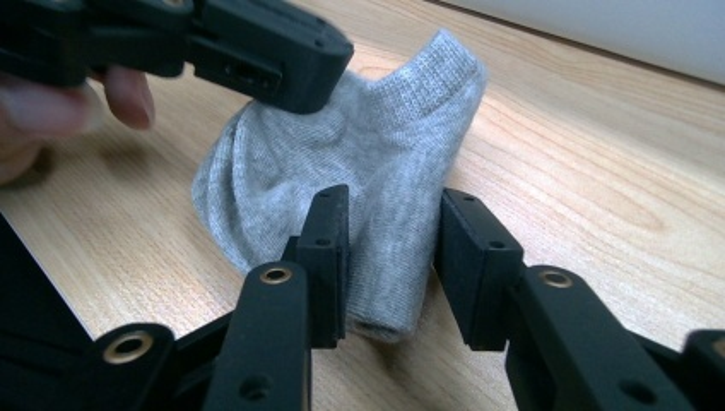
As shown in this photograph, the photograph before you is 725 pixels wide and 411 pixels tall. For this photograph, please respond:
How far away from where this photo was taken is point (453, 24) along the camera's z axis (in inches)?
6.95

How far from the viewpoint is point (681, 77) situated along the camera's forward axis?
145 millimetres

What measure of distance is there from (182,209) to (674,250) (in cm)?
16.0

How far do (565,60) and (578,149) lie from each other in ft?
0.16

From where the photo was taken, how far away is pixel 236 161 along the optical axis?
0.325 feet

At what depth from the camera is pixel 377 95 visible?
0.09 m

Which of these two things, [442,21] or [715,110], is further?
[442,21]

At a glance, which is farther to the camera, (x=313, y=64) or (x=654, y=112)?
(x=654, y=112)

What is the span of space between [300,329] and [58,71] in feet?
0.25

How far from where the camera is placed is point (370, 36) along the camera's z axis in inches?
6.97

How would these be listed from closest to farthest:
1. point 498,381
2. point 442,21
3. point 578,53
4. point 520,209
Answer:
point 498,381 < point 520,209 < point 578,53 < point 442,21

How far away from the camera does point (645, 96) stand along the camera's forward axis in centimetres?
14.2

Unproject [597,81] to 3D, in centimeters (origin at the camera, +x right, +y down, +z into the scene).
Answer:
(9.5, -5.0, 14.8)

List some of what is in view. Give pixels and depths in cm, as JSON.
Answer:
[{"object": "sock", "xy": [385, 144], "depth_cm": 9.2}]

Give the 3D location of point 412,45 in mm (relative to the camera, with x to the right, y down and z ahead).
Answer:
(24, -74, 171)

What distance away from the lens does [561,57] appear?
158 millimetres

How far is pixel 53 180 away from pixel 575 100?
0.21m

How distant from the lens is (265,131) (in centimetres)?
10.1
